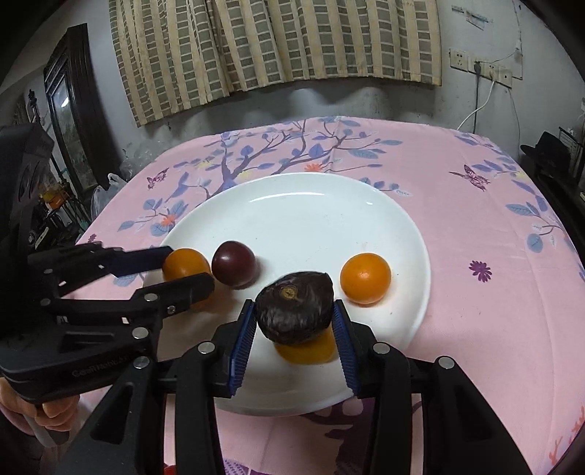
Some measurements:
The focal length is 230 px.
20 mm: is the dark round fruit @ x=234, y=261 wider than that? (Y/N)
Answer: Y
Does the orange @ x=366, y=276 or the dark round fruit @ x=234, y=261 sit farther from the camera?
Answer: The dark round fruit sits farther back.
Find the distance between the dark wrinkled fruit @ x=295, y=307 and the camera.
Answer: It's about 110 mm away.
